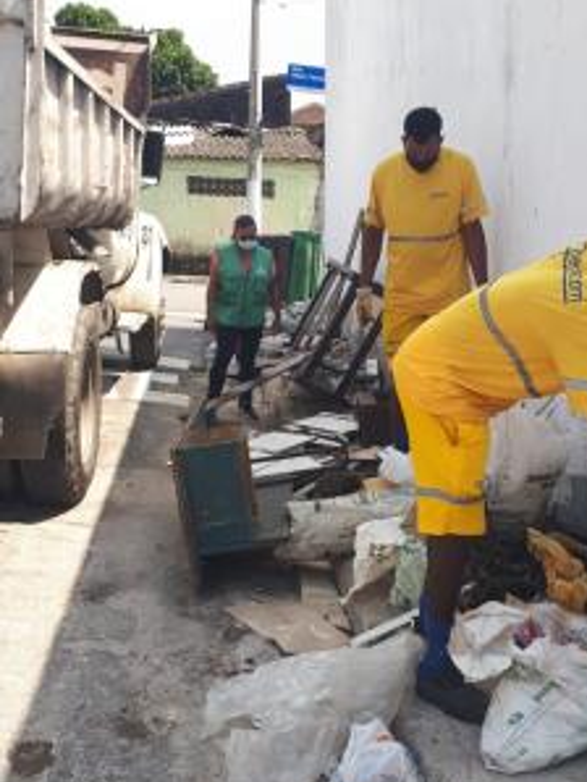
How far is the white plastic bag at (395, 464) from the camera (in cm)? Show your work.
Opposite edges: (393, 447), (393, 487)
True size ≈ 17.5 cm
Size in pixels = 487 - 447 = 40 px
Focal length ≈ 1100 px
Depth = focal length * true size / size in pixels = 1100 * 17.5 / 40 = 481.2 cm
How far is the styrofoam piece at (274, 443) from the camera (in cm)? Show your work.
Opposite edges: (249, 449), (307, 437)
True size ≈ 32.0 cm
Size in pixels = sqrt((307 - 249)^2 + (449 - 437)^2) = 59 px
Depth = focal length * true size / size in pixels = 1100 * 32.0 / 59 = 596.6 cm
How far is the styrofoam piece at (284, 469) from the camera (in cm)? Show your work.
Opposite edges: (252, 474), (324, 462)
True size ≈ 35.5 cm
Size in pixels = sqrt((324 - 252)^2 + (474 - 462)^2) = 73 px
Depth = focal length * true size / size in pixels = 1100 * 35.5 / 73 = 534.9 cm
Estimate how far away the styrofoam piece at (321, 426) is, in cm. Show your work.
Opposite edges: (292, 421), (358, 430)
True size ≈ 38.5 cm
Size in pixels = sqrt((358 - 292)^2 + (430 - 421)^2) = 67 px
Depth = focal length * true size / size in pixels = 1100 * 38.5 / 67 = 632.1 cm
